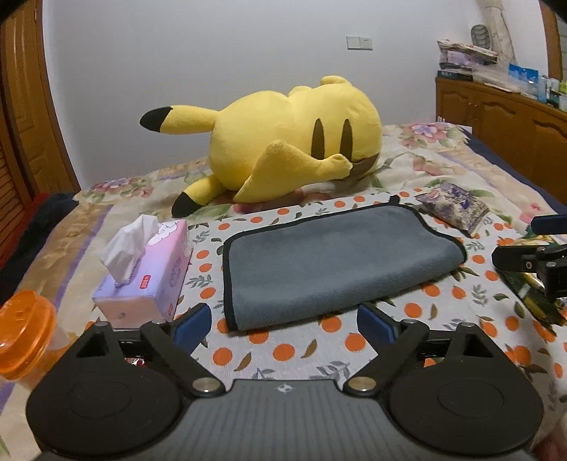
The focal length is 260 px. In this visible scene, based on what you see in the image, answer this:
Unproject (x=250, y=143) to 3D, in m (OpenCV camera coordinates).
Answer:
(-0.066, -0.190, 0.463)

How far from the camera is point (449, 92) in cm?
128.6

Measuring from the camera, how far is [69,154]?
1.255 meters

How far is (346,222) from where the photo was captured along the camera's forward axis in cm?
39.2

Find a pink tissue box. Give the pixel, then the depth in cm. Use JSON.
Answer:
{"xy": [149, 273], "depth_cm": 26.7}

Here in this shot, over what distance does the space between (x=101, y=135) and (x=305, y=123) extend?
1.501 meters

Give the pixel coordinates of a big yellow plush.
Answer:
(284, 142)

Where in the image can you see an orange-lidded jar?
[25,333]

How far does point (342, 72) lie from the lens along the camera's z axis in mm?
1322

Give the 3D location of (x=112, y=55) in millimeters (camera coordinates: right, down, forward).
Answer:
(-1029, -1127, 988)

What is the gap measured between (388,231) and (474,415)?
0.341 metres

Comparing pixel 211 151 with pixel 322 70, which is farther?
pixel 322 70

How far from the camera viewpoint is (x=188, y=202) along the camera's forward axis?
0.540 m

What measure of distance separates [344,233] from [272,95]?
13.56 inches

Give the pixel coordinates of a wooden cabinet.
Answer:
(514, 121)

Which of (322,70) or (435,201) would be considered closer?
(435,201)

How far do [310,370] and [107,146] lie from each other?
1.757 meters

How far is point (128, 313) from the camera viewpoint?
25.4cm

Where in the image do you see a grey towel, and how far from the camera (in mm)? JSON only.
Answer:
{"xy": [337, 262], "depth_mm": 314}

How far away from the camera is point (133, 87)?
115.3 cm

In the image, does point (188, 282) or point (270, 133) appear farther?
point (270, 133)

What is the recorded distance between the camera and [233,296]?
27.2cm
